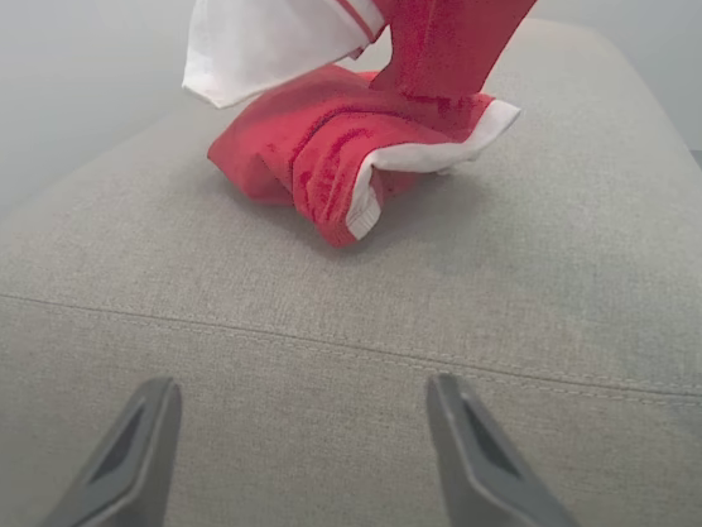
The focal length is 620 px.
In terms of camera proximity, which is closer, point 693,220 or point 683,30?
point 693,220

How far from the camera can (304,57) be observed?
13.71 inches

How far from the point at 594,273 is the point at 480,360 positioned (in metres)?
0.087

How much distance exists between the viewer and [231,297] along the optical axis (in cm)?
34.4

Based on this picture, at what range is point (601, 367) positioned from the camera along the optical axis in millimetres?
303

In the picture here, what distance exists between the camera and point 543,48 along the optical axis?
2.586ft

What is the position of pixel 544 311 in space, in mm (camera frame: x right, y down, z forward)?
(100, 25, 324)

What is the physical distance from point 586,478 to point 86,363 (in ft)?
0.911

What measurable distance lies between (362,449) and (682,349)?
6.53 inches

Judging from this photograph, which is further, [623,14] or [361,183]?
[623,14]

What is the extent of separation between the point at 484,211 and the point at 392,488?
177 millimetres

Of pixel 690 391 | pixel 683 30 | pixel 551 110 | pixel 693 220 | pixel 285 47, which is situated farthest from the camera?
pixel 683 30

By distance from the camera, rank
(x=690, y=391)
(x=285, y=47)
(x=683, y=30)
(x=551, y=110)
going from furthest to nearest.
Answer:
(x=683, y=30)
(x=551, y=110)
(x=285, y=47)
(x=690, y=391)

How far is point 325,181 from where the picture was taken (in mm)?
345

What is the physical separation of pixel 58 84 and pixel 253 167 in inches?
24.08

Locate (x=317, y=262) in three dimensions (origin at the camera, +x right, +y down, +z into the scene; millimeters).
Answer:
(-19, 0, 357)

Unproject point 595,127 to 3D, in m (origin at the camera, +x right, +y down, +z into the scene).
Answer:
(0.198, -0.109, 0.529)

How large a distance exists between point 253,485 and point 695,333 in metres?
0.247

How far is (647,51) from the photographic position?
1.400 metres

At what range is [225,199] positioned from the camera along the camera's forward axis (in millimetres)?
413

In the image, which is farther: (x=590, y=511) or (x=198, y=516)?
(x=198, y=516)

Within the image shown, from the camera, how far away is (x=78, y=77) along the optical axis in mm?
896

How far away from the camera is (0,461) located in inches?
15.29
